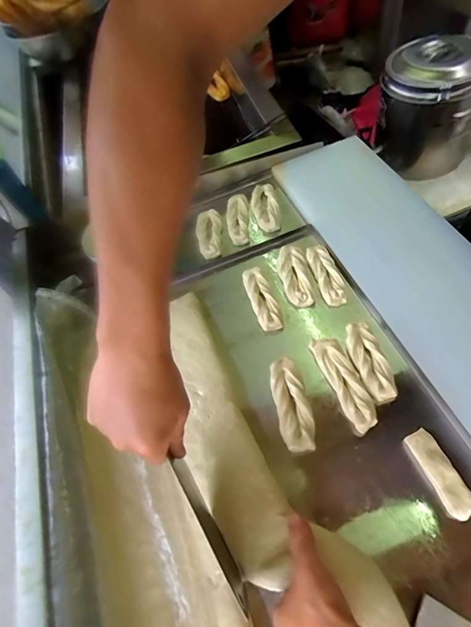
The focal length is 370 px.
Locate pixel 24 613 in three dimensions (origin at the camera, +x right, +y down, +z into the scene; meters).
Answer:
(-0.191, 0.272, 0.337)

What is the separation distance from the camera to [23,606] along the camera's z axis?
33.9cm

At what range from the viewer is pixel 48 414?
43.8cm

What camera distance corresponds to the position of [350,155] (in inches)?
28.48

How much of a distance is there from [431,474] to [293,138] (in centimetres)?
75.5

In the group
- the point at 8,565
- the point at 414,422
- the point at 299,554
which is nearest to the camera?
the point at 299,554

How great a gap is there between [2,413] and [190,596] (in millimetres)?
2190

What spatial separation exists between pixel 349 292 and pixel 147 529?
0.41 m

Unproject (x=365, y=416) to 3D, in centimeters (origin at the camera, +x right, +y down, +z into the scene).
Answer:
(15.9, 12.5, 45.4)

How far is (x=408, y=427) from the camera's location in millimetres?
700

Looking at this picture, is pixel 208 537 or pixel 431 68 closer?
pixel 208 537

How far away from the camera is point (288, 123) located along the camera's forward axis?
0.88 m

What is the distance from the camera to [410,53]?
42.55 inches

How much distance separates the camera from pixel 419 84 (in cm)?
106.3

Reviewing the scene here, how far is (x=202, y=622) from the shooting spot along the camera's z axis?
361 millimetres

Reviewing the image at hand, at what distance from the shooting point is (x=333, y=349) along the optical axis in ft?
1.70

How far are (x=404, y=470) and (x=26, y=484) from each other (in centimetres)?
64.7

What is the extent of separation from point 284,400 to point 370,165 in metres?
0.50

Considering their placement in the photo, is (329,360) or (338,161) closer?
(329,360)

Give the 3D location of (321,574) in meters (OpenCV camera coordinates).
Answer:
(0.072, 0.220, 0.312)

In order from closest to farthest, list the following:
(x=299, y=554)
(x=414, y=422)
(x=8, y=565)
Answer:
(x=299, y=554) < (x=414, y=422) < (x=8, y=565)

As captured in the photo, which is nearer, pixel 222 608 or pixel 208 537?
pixel 222 608

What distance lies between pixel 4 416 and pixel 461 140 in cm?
252.0
